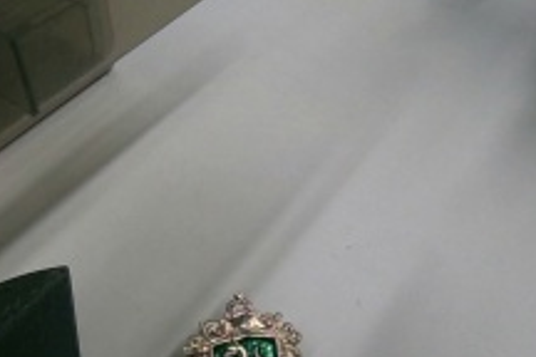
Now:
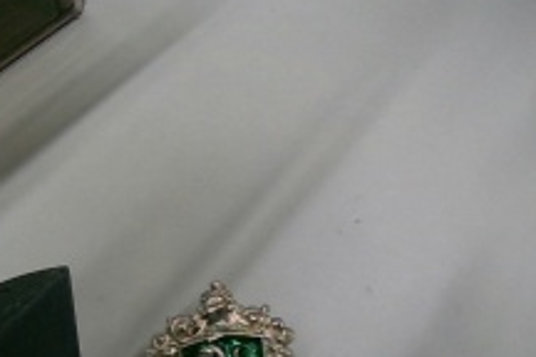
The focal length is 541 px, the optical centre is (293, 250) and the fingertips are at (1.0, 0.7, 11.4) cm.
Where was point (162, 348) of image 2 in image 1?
[196, 346]
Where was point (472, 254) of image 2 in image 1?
[442, 274]
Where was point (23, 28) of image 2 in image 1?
[63, 82]
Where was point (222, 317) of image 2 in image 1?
[244, 322]
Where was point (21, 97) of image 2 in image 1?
[60, 142]
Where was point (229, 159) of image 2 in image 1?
[241, 195]
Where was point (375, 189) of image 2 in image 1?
[363, 220]
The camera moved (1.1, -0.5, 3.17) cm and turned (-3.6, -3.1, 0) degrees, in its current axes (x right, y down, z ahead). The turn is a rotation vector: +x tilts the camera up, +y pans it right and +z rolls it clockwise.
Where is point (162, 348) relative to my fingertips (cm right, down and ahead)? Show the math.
Match in image 1: (196, 346)
Lens distortion: small
Without the rotation = (196, 346) rotated by (3.6, 3.1, 0) degrees = (227, 311)
Disparity in x = 227 - 162 = 65 px
Pixels from centre = 227 - 293 = -66 px
Depth = (focal length * move right - pixels from centre * move ahead) / disparity = (541 * 1.1 - (-66) * 3.17) / 65 = (595.1 - (-209.22)) / 65 = 804.32 / 65 = 12.4 cm
Right of the camera = (x - centre x) * depth / focal length = (162 - 293) * 12.4 / 541 = -3.0 cm
Down from the camera = (y - centre y) * depth / focal length = (348 - 250) * 12.4 / 541 = 2.2 cm
From the fingertips = (right, down, depth) - fingertips = (-3.0, 2.2, 12.4) - (1.0, 0.7, 11.4) = (-4.0, 1.5, 1.0) cm
Is that point where the fingertips would close? maybe
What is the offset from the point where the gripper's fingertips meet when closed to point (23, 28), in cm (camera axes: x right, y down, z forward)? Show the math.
Match in image 1: (63, 82)
Lens distortion: small
Without the rotation = (63, 82) rotated by (3.6, 3.1, 0) degrees = (92, 48)
Disparity in x = 92 - 23 = 69 px
Pixels from centre = 92 - 293 = -201 px
Depth = (focal length * move right - pixels from centre * move ahead) / disparity = (541 * 1.1 - (-201) * 3.17) / 69 = (595.1 - (-637.17)) / 69 = 1232.27 / 69 = 17.9 cm
Right of the camera ≈ -9.1 cm
Down from the camera ≈ -7.4 cm
From the fingertips = (right, down, depth) - fingertips = (-9.1, -7.4, 17.9) - (1.0, 0.7, 11.4) = (-10.1, -8.1, 6.5) cm
Is that point where the fingertips would close? no
